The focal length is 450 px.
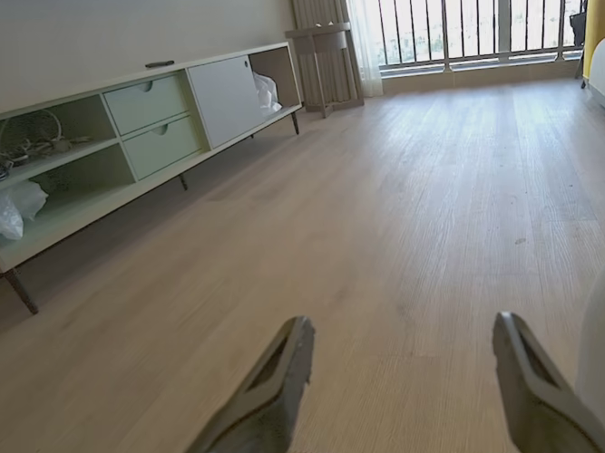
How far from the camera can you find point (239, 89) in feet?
7.21

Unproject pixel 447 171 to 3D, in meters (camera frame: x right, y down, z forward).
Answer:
(0.559, -0.215, 1.690)

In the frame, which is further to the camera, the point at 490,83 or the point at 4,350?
the point at 490,83

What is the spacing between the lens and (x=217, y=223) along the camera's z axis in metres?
1.72

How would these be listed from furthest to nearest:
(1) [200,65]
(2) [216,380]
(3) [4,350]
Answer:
(1) [200,65] > (3) [4,350] > (2) [216,380]

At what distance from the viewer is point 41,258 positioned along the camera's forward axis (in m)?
1.75

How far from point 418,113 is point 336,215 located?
4.891ft

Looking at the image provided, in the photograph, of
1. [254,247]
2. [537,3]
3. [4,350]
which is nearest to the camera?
[4,350]

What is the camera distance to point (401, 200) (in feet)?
5.01

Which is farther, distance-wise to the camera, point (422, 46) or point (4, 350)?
point (422, 46)

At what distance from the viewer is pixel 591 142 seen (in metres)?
1.66

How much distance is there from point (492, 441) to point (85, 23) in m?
2.04

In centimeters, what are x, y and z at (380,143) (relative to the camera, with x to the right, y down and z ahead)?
(39.4, -41.7, 226.7)

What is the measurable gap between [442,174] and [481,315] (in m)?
0.92

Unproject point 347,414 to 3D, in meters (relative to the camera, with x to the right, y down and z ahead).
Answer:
(0.074, 0.315, 0.735)

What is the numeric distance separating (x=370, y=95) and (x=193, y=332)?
2.85m

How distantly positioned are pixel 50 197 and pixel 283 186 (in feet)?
2.60

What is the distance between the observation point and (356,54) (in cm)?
331.5

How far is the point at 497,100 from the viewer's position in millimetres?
2673

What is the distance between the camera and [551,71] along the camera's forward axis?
3.01 metres

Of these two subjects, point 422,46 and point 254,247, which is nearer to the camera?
point 254,247

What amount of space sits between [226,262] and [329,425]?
0.75 meters

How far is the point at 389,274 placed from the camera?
1112 millimetres
